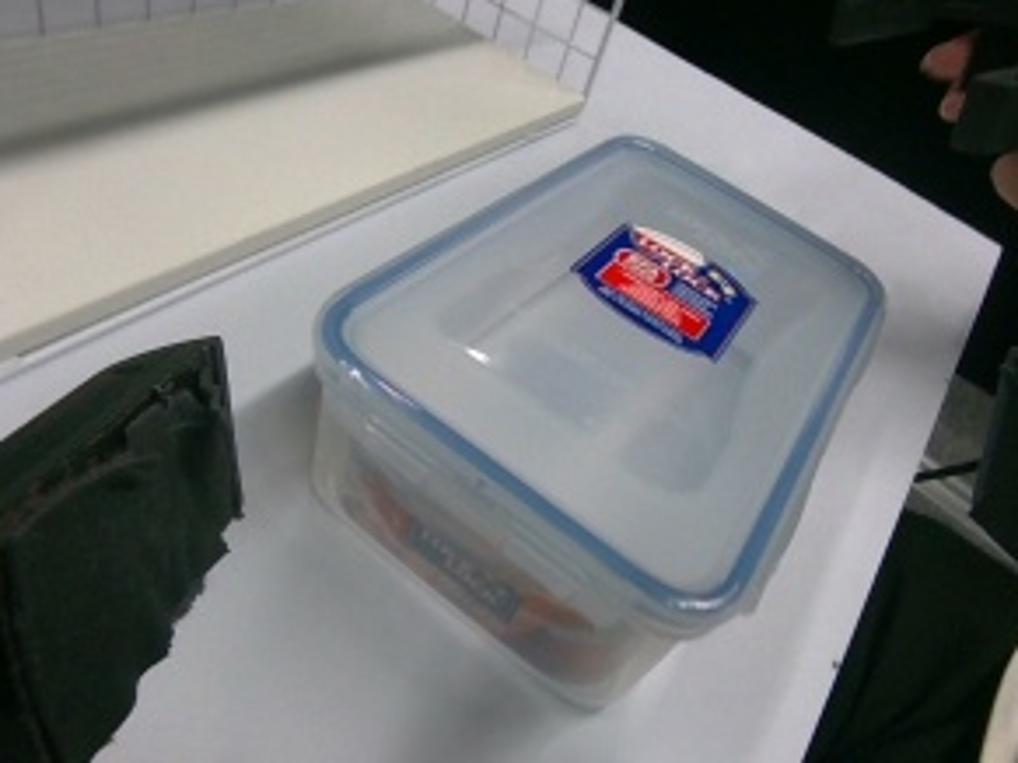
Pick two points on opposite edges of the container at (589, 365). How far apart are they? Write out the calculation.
Actual size ≈ 12.4 cm
Opposite edges: (422, 248), (784, 540)
Size in the image = sqrt((784 - 422)^2 + (540 - 248)^2) = 465 px
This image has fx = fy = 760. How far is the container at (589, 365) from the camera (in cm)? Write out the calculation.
Distance from the camera = focal length * actual size / size in the image = 760 * 12.4 / 465 = 20.3 cm
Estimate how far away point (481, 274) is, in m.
0.217
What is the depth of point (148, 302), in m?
0.258
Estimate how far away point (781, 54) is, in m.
1.072
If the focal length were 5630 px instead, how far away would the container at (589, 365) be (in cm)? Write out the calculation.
Distance from the camera = focal length * actual size / size in the image = 5630 * 12.4 / 465 = 150.1 cm
